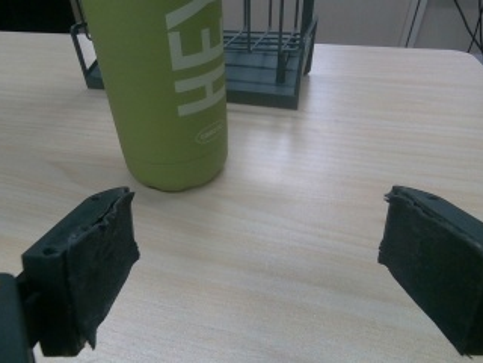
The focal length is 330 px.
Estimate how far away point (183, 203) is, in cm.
20.2
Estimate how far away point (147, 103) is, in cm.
17.2
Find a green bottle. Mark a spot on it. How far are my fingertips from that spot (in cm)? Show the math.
Where the fingertips would meet: at (255, 200), depth ≈ 11.2 cm
Green bottle: at (162, 91), depth ≈ 16.8 cm
Forward = object depth - fingertip depth = 16.8 - 11.2 = 5.6 cm
Right of the fingertips ≈ -4.3 cm
Down from the fingertips ≈ -5.2 cm
Straight-line distance = sqrt(forward^2 + right^2 + down^2) = sqrt(5.6^2 + (-4.3)^2 + (-5.2)^2) = 8.8 cm
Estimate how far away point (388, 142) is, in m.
0.25
